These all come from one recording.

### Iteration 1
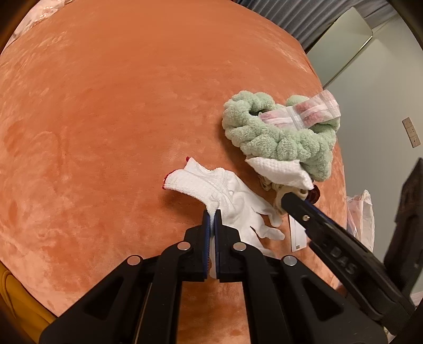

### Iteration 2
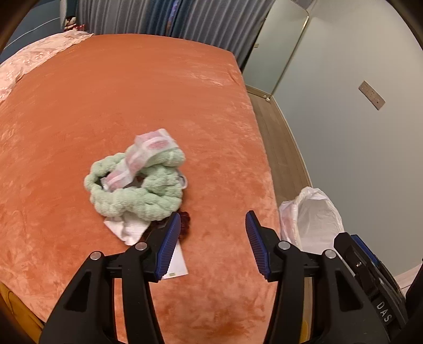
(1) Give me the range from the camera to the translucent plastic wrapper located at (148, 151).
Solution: 0.203 meters
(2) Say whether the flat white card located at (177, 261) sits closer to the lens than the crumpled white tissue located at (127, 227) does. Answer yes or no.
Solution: No
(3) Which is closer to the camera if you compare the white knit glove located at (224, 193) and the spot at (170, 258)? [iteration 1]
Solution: The spot at (170, 258)
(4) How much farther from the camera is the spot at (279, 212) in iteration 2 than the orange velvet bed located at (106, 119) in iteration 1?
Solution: 0.222 meters
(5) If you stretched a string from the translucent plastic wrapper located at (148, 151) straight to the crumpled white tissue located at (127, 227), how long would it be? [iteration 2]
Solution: 0.113 meters
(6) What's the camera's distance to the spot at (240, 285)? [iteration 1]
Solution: 0.154 meters
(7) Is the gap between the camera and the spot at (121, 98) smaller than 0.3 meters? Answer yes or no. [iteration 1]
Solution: Yes
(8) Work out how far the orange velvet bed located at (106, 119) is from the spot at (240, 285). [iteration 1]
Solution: 0.253 meters
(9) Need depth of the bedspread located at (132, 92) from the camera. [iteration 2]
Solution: 0.442 meters
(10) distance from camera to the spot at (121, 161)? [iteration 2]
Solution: 0.243 meters
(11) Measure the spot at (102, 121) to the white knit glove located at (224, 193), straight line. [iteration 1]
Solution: 0.165 meters
